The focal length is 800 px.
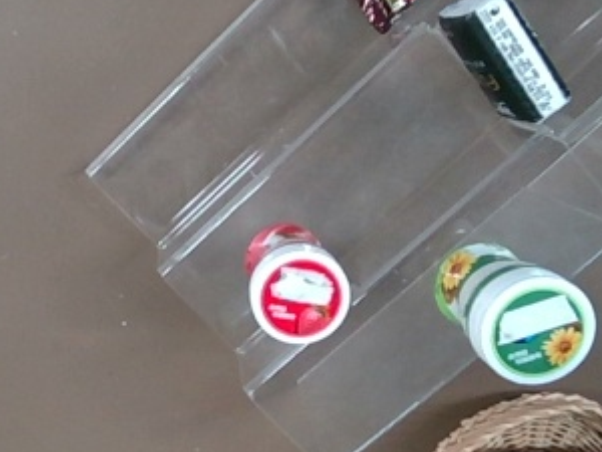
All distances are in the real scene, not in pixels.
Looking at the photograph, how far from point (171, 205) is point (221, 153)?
0.172ft

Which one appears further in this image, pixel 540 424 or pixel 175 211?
pixel 540 424

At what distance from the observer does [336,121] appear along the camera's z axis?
1.863 feet

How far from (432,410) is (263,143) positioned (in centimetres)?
24.9

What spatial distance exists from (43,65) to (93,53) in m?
0.037

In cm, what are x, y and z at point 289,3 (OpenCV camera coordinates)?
(-0.8, -15.2, 55.6)

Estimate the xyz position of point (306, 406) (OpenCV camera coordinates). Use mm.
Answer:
(3, 129, 570)

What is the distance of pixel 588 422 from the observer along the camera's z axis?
63.7 cm

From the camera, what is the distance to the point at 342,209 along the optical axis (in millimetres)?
586

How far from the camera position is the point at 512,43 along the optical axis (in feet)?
1.446

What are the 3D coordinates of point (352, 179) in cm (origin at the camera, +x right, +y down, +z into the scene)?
(3.6, -3.3, 58.3)

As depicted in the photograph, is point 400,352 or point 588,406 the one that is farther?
point 588,406

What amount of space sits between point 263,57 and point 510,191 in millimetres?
186

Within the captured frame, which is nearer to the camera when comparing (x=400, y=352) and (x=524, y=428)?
(x=400, y=352)

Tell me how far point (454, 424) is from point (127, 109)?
0.350 metres

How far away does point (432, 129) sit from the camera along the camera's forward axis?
589mm

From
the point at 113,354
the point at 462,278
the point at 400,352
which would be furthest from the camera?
the point at 113,354

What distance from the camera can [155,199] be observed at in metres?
0.572

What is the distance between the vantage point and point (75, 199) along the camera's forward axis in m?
0.569

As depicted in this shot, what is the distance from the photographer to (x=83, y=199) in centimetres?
56.9

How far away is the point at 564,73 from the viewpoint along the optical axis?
0.578 metres

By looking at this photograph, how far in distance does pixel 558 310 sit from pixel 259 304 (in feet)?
0.439

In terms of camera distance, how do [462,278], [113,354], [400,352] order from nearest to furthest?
[462,278]
[400,352]
[113,354]
